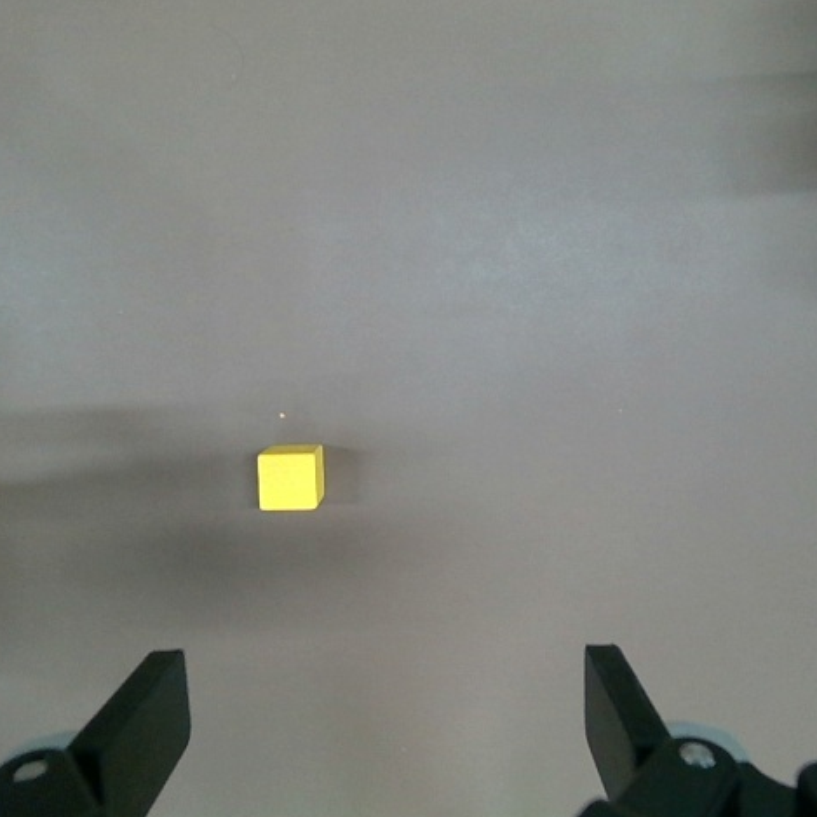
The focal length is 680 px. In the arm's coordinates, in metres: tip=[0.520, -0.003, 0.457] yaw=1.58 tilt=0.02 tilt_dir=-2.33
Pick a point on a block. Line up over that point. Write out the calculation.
Block: pixel (290, 471)
Going straight down, the gripper lands at: (423, 429)
Gap right in the picture ≈ -0.110 m
Gap up in the picture ≈ -0.027 m
Picture right, in the arm's axes = (cos(yaw), sin(yaw)) = (cos(1.58), sin(1.58)) = (-0.009, 1.000)
Picture up, in the arm's axes = (-sin(yaw), cos(yaw)) = (-1.000, -0.009)
Move = gap right × picture right + gap up × picture up = -0.110 × (-0.009, 1.000) + (-0.027) × (-1.000, -0.009) = (0.028, -0.110) m
New position = tip + move = (0.520, -0.003) + (0.028, -0.110) = (0.548, -0.113) m
Length of the move = √(0.028² + (-0.110)²) = 0.114 m
Lined up before moving (within 0.02 m)? 0.114 ≥ 0.02, so no
